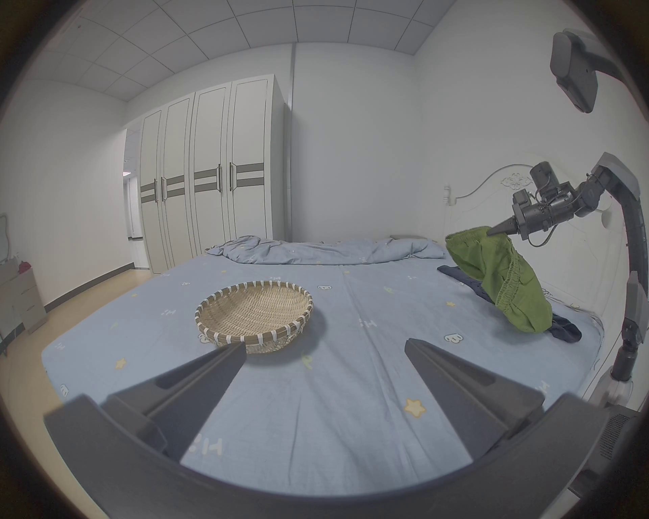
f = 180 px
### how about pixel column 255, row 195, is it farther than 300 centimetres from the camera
No

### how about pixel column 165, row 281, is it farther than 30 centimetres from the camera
Yes

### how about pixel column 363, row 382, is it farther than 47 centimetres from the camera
No

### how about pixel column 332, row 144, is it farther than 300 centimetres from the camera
No

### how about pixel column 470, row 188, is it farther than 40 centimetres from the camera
Yes

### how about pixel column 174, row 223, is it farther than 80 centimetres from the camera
Yes

